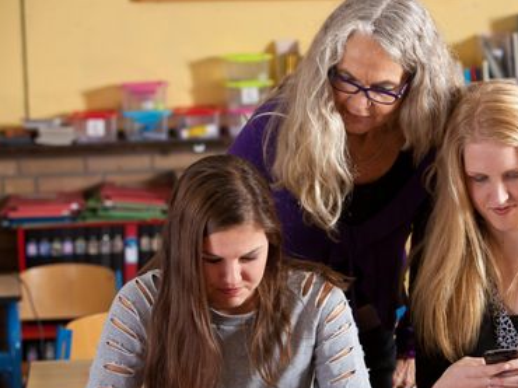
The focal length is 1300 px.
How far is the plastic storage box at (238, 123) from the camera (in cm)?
499.2
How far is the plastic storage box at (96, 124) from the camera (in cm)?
494.5
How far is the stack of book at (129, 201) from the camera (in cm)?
480.9
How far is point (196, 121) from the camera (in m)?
4.980
